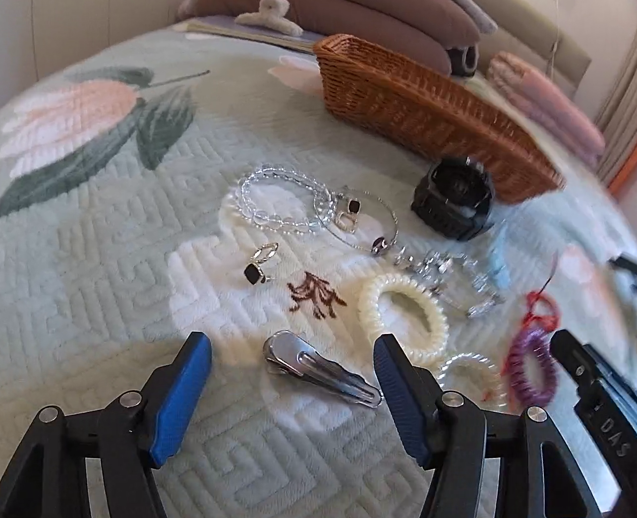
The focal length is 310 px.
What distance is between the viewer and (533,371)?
159mm

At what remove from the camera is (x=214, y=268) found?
141mm

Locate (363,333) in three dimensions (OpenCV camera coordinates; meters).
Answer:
(0.022, 0.036, 0.144)

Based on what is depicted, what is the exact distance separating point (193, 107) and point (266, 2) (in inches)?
15.16

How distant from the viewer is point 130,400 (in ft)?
0.205

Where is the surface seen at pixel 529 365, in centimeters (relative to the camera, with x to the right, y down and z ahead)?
(14.3, 7.1, 16.0)

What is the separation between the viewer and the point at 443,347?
0.151 metres

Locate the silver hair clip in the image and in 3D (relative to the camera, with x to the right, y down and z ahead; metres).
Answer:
(319,370), at (0.001, 0.046, 0.120)

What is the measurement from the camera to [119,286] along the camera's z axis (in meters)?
0.120

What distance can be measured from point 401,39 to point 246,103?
50.7 cm

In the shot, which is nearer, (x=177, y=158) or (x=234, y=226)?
(x=234, y=226)

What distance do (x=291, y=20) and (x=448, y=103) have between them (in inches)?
16.22

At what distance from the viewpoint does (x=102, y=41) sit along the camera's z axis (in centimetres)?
79.0

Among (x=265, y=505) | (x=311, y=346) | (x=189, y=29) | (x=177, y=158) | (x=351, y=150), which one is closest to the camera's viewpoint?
(x=265, y=505)

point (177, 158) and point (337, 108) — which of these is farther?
point (337, 108)

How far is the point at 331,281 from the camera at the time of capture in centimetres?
15.6

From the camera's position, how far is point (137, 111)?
20.5cm

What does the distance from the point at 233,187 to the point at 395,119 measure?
6.50 inches
